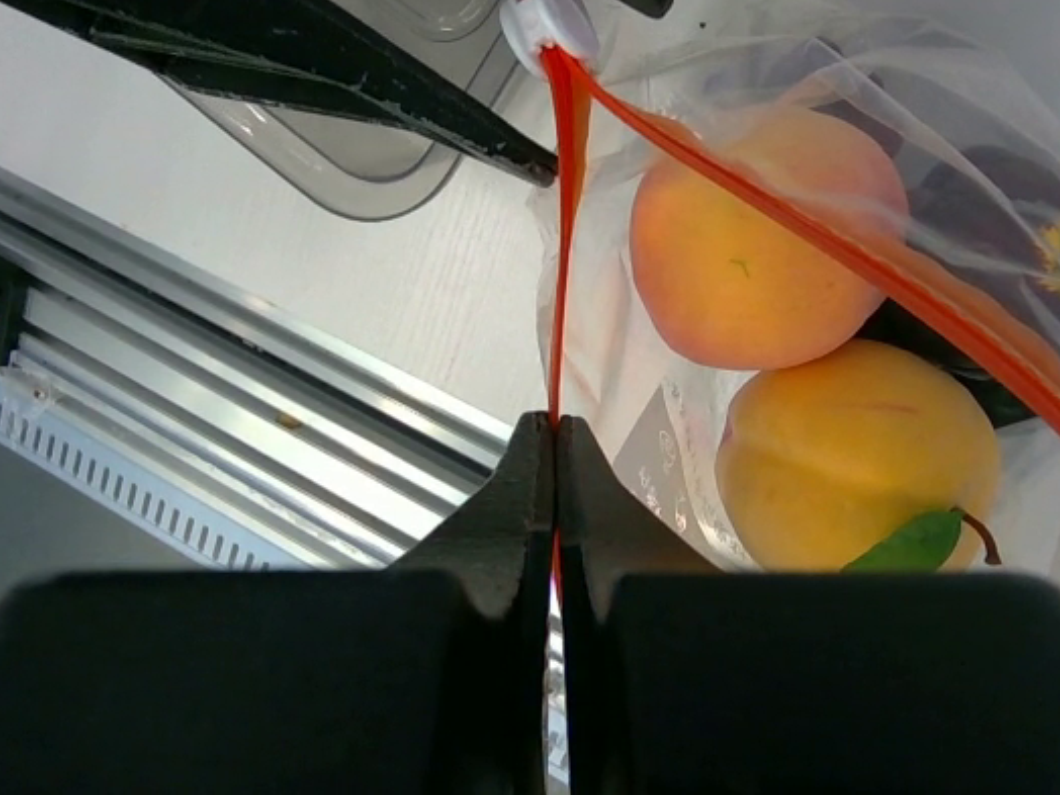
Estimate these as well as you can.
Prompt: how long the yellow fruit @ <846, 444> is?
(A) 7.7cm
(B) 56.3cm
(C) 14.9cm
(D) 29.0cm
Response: A

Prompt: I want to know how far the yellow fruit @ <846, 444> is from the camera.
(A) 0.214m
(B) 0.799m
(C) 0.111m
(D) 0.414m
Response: A

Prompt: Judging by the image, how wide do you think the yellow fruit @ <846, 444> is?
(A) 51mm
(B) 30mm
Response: A

